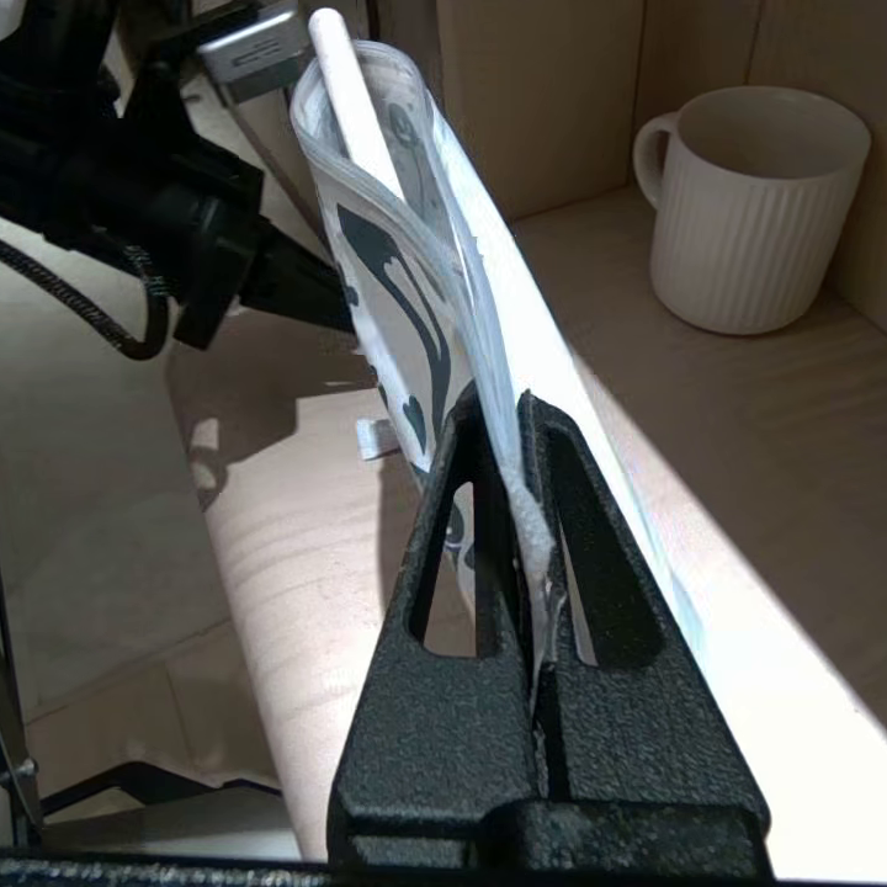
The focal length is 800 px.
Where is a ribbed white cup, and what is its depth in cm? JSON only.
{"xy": [750, 192], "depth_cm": 36.0}
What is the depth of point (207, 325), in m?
0.333
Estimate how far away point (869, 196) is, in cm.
39.7
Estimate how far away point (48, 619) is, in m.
1.262
